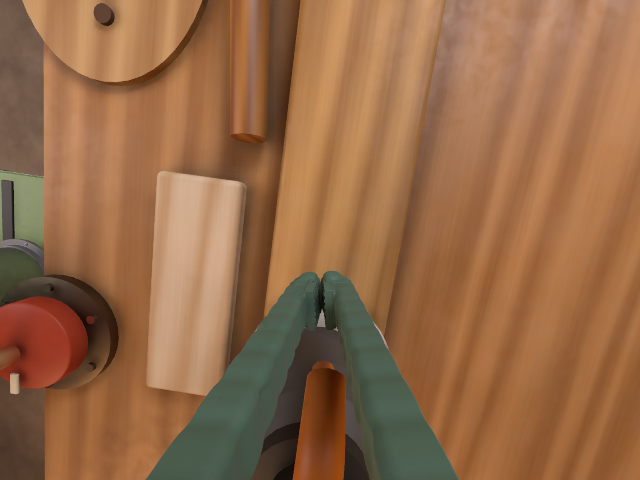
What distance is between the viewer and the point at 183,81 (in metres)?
0.322

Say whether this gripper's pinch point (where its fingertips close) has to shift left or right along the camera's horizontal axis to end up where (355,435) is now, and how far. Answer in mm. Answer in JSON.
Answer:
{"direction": "right", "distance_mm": 26}

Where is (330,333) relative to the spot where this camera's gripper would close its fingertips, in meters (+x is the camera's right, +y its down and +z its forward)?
(0.011, 0.057, 0.060)

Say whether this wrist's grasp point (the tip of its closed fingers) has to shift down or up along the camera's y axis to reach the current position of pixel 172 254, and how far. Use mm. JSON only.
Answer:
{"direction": "up", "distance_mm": 31}

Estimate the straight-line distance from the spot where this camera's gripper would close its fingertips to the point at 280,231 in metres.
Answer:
0.110

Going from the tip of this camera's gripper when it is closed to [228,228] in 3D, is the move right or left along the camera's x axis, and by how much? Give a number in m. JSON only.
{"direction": "left", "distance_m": 0.116}

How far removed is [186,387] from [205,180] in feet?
0.925

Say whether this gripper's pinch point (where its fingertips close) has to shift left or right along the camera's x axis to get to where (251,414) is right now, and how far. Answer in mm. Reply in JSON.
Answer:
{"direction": "left", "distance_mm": 25}

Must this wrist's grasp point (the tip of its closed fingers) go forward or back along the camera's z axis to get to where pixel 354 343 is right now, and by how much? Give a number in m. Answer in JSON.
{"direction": "back", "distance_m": 0.109}

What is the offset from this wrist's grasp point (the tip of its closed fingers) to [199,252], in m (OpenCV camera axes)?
(-0.155, -0.034, 0.092)

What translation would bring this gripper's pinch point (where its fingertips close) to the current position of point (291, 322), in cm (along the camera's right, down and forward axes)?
(-1.8, 0.0, -7.8)

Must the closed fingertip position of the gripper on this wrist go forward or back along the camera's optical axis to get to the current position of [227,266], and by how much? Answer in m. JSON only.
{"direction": "forward", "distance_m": 0.093}

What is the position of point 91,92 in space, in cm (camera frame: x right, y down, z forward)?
(-29.9, -19.3, 32.8)

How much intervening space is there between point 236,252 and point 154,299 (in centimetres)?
12.7

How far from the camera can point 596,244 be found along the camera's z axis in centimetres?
32.8

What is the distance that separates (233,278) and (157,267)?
98 millimetres

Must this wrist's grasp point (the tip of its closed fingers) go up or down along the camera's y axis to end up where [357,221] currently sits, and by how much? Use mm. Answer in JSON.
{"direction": "up", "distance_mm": 72}

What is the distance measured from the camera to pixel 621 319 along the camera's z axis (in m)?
0.339

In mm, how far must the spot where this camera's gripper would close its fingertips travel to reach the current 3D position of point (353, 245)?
96

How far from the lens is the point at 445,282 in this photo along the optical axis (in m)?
0.341
